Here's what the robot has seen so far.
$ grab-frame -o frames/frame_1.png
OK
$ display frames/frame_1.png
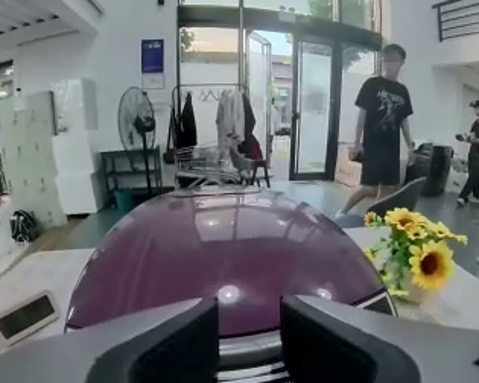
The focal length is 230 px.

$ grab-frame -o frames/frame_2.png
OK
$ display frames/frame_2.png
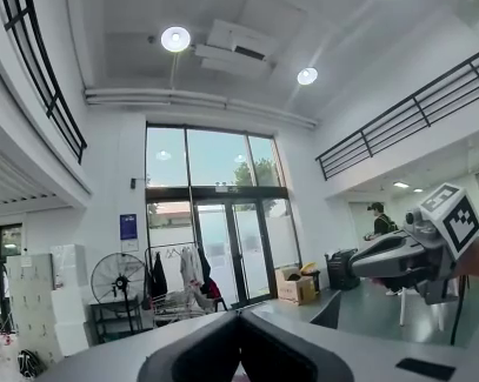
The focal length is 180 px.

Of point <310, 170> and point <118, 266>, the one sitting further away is point <310, 170>.
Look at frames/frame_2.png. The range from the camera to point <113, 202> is 286 centimeters.
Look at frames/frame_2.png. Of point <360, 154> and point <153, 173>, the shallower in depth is point <153, 173>.
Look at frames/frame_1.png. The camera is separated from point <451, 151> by 307 centimeters.
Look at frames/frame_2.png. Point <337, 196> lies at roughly 527 centimeters from the camera.
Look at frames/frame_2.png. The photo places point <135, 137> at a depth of 356 centimeters.
